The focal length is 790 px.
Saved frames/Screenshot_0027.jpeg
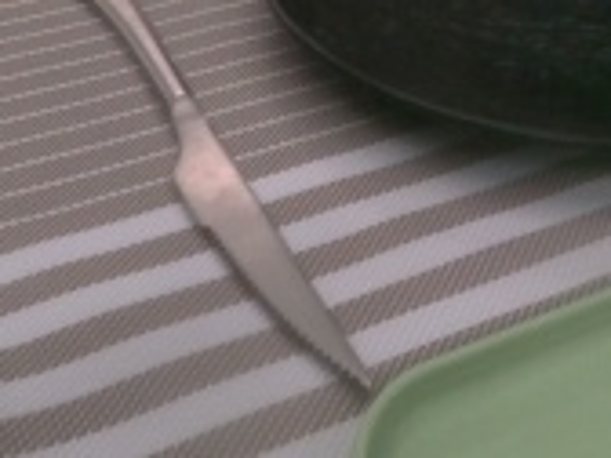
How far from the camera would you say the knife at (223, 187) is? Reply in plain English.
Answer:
24.5 centimeters from the camera.
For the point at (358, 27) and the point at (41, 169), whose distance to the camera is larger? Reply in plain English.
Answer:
The point at (358, 27) is the more distant one.
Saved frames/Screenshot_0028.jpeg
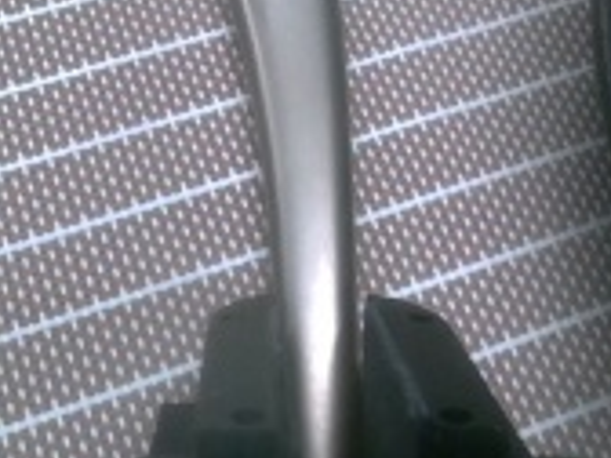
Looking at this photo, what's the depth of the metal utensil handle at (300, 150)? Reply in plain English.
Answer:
I'd estimate 10.9 centimeters.
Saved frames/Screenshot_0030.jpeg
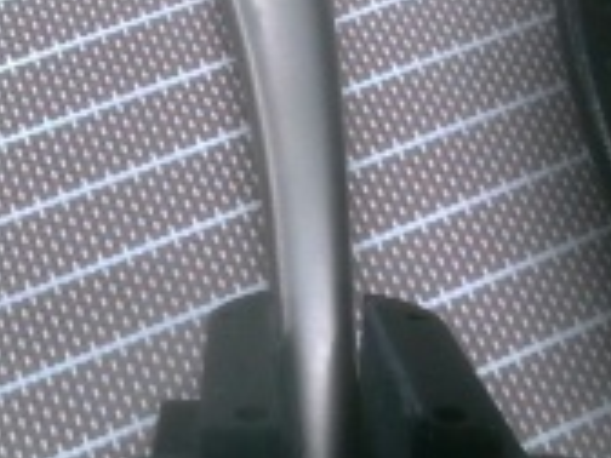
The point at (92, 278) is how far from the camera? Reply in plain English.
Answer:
It's roughly 12.0 centimeters from the lens.
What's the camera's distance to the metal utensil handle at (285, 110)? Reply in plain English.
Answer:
I'd estimate 11.4 centimeters.
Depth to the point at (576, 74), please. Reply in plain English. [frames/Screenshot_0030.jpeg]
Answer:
11.3 centimeters from the camera.
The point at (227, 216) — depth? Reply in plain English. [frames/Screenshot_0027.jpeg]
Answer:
The camera is 23.6 centimeters from the point at (227, 216).
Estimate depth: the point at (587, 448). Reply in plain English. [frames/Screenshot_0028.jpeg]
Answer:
11.4 centimeters.
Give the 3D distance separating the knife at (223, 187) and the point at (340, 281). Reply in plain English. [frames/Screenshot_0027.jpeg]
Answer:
Close to 4.9 centimeters.
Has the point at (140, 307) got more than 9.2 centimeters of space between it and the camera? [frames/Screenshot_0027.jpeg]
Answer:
Yes.
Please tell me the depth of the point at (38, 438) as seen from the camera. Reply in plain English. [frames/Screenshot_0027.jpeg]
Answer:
About 18.0 centimeters.
